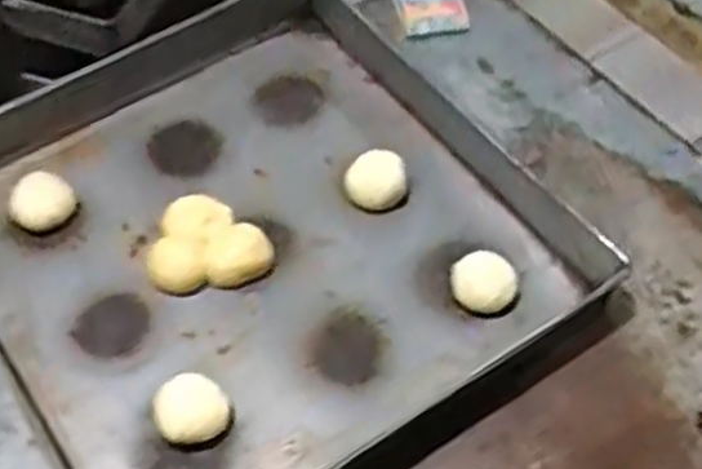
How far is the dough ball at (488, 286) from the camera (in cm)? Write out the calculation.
Opposite edges: (449, 282), (519, 282)
Physical span ≈ 5.8 cm
Apparent span = 519 - 449 = 70 px
Focal length ≈ 860 px
Depth = focal length * physical span / apparent span = 860 * 5.8 / 70 = 71.3 cm
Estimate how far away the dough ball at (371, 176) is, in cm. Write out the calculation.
Opposite edges: (343, 180), (407, 180)
Physical span ≈ 5.8 cm
Apparent span = 407 - 343 = 64 px
Depth = focal length * physical span / apparent span = 860 * 5.8 / 64 = 77.9 cm
